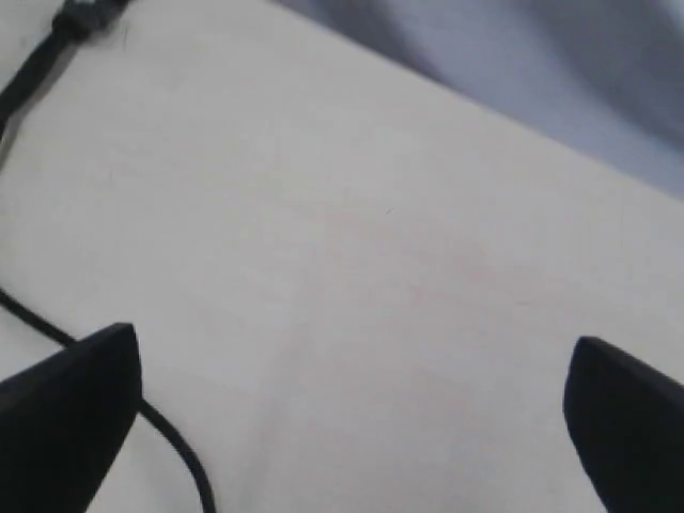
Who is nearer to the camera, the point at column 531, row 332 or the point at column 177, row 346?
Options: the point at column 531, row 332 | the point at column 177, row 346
the point at column 177, row 346
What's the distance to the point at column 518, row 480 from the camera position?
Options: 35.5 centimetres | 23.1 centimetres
35.5 centimetres
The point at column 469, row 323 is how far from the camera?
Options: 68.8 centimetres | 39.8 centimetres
39.8 centimetres
